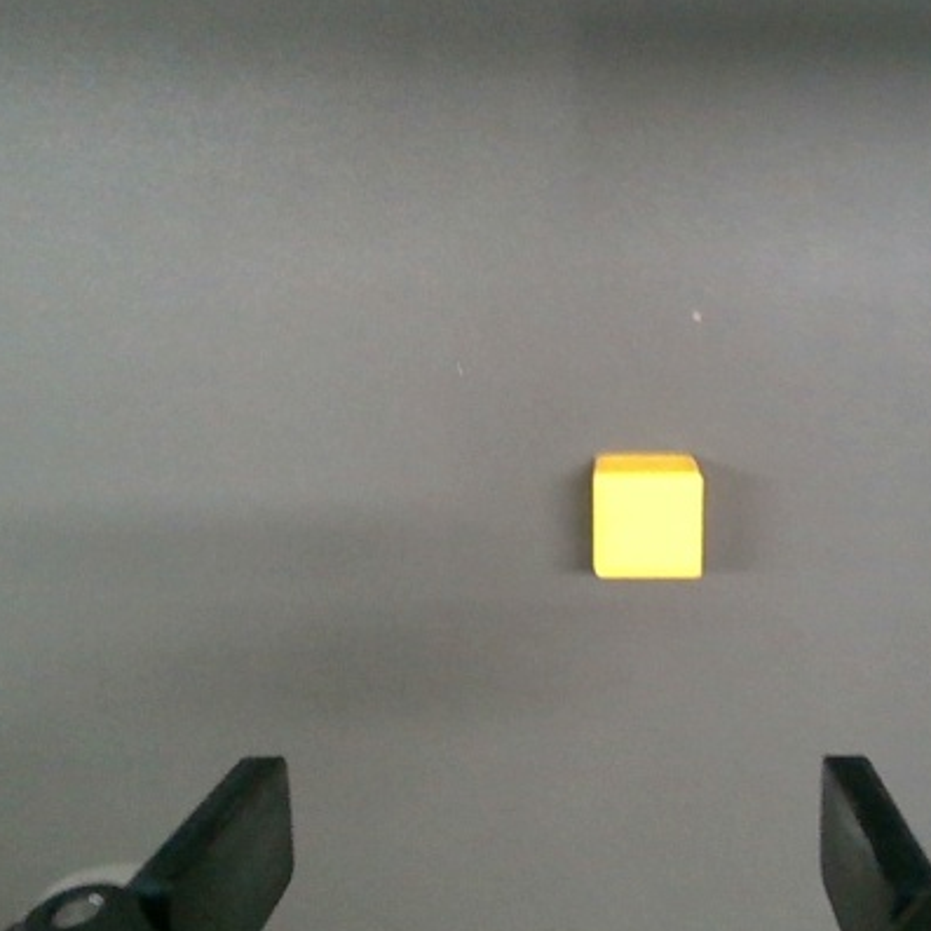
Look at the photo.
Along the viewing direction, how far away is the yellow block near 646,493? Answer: 42.4 cm.
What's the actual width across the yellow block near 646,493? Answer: 5.0 cm.
